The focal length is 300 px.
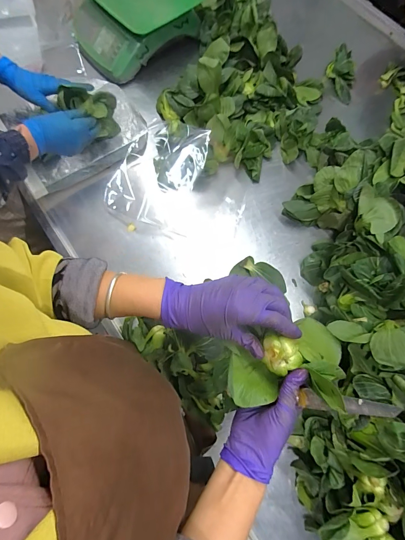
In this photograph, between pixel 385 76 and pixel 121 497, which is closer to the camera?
pixel 121 497

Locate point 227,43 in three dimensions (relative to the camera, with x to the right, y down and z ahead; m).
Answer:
(0.059, -0.549, 0.715)

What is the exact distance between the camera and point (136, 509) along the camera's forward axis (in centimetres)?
20.6

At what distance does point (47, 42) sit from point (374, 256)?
93.3 cm

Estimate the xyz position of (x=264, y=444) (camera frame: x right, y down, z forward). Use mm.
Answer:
(73, 206, 347)

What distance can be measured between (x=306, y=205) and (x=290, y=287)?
0.565ft

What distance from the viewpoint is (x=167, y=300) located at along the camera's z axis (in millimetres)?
365

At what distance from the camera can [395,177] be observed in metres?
0.517

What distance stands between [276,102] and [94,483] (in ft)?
2.574

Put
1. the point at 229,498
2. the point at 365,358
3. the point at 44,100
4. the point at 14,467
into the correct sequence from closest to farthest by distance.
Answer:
the point at 14,467 < the point at 229,498 < the point at 365,358 < the point at 44,100

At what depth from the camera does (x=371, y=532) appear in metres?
0.374

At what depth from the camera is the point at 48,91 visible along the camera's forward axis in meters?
0.646

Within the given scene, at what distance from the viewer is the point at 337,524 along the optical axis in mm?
380

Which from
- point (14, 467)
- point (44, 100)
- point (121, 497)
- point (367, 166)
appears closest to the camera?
point (14, 467)

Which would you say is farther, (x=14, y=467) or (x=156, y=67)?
(x=156, y=67)

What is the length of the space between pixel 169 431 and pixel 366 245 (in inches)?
17.53

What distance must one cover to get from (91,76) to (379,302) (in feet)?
2.723

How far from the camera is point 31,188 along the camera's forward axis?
648 mm

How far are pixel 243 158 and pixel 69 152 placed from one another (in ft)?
1.241

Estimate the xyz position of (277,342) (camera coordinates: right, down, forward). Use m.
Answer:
(0.093, 0.090, 0.367)

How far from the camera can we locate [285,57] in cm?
72.2

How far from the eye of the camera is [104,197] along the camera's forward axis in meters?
0.636

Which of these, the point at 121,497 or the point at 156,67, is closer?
the point at 121,497
